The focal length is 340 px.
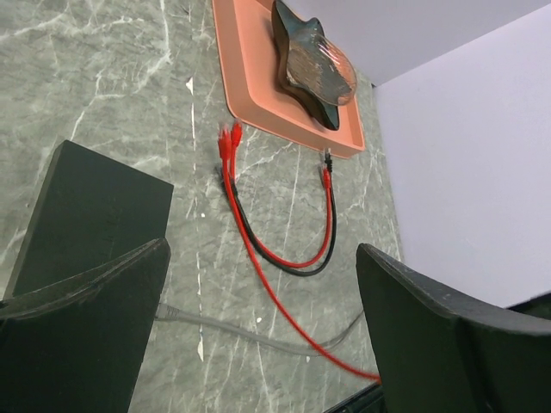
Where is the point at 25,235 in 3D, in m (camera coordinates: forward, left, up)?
(0.243, 0.182, -0.019)

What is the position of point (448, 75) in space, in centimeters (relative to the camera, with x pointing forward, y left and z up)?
(82.3, -42.9, 32.9)

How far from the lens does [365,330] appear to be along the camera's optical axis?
58.3cm

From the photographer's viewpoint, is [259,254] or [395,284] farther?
[259,254]

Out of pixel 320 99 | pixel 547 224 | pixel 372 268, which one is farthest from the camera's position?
pixel 547 224

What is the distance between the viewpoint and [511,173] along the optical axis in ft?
2.349

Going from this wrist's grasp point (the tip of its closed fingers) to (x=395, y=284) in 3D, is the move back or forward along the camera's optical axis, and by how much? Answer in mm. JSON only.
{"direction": "back", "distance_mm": 49}

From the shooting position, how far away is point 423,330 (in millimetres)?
82

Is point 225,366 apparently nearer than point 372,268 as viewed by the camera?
No

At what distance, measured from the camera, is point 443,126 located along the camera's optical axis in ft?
2.682

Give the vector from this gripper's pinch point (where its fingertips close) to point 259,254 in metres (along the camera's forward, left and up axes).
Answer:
(0.280, 0.013, -0.040)

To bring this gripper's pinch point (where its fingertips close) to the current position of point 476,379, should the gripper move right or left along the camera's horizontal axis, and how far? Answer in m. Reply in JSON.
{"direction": "right", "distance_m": 0.043}

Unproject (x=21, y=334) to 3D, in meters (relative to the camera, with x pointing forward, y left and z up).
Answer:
(0.065, 0.049, -0.024)

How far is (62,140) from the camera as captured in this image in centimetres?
28.1

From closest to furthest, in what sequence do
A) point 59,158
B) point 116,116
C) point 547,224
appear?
point 59,158, point 116,116, point 547,224

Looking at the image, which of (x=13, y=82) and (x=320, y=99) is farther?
(x=320, y=99)

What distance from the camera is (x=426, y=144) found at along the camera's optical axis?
0.841 m

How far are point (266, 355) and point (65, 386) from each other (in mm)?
349

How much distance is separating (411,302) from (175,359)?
0.283 metres

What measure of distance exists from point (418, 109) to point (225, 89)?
0.609 meters

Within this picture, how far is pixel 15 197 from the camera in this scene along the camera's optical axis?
0.247m

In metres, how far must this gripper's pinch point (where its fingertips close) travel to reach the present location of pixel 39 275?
0.174

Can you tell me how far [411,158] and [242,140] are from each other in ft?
1.868

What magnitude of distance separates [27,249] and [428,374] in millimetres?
250

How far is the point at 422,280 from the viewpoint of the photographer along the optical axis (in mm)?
100

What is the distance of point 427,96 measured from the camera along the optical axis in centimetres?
85.2

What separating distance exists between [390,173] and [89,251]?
31.27 inches
